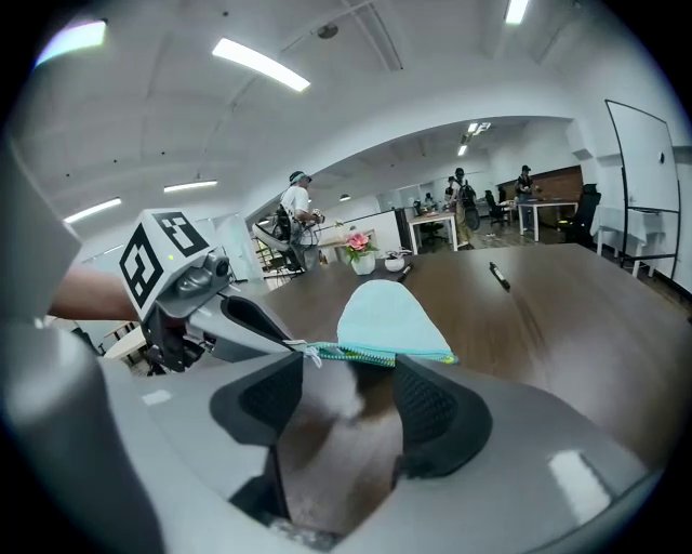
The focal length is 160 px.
I'd like to know which is nearer the camera: the spot at pixel 425,243 or the spot at pixel 404,218. Use a full sentence.
=> Of the spot at pixel 425,243 and the spot at pixel 404,218, the camera is closer to the spot at pixel 404,218.
Distance of the spot at pixel 239,225 relative to the spot at pixel 404,218? Use a full sentence.
=> The straight-line distance between the spot at pixel 404,218 and the spot at pixel 239,225 is 15.1 ft.
Distance between the spot at pixel 247,235 and the spot at pixel 482,267 please
Use a full sentence.
=> The actual distance between the spot at pixel 247,235 and the spot at pixel 482,267 is close to 17.7 ft.
For this image, determine the depth of the spot at pixel 274,376. Use a full sentence.
=> The camera is separated from the spot at pixel 274,376 by 0.2 ft.
From the camera, how far is the spot at pixel 247,235? Use a full sentence.
=> The depth of the spot at pixel 247,235 is 14.4 ft.
What's the range from the camera to the spot at pixel 482,267? Use a full sentence.
=> The z-distance from the camera to the spot at pixel 482,267 is 1.2 ft.
